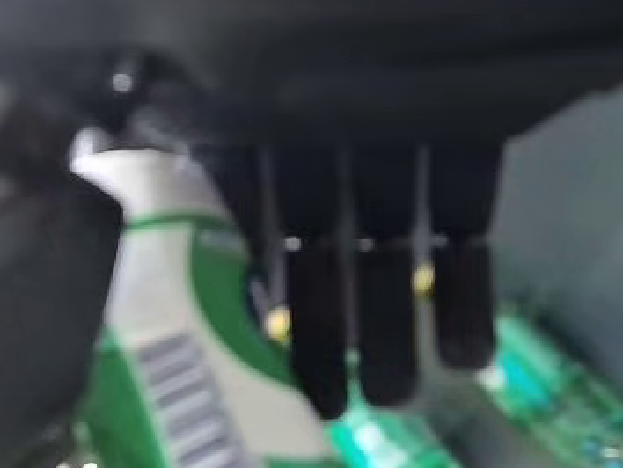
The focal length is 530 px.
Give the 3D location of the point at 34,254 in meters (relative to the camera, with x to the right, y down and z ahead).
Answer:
(-0.031, 0.002, 0.064)

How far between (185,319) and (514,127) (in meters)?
0.057

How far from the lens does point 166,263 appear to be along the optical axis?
3.43 inches

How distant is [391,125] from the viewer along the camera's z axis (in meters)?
0.073

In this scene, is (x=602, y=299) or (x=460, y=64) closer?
(x=460, y=64)

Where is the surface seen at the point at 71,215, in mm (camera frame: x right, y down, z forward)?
(-29, -2, 68)

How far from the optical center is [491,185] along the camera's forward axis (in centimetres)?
10.3

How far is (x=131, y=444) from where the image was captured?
0.266ft

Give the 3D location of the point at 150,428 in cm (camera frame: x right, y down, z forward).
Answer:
(-2.3, 2.8, 8.1)

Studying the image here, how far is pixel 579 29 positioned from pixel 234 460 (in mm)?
76

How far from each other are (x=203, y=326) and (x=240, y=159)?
0.109ft

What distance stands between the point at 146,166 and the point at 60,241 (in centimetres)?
3.2

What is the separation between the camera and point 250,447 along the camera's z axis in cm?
8.5

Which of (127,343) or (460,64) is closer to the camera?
(460,64)

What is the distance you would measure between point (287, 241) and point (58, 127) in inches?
1.92

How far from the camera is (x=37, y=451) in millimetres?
75

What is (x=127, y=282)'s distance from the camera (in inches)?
3.31

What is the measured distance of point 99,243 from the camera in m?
0.071

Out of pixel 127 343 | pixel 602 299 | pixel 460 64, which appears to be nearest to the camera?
pixel 460 64

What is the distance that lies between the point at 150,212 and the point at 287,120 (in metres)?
0.033

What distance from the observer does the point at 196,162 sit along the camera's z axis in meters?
0.103

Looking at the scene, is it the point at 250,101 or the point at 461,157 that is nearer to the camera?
the point at 250,101

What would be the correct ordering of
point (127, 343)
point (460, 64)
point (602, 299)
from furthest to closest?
point (602, 299)
point (127, 343)
point (460, 64)
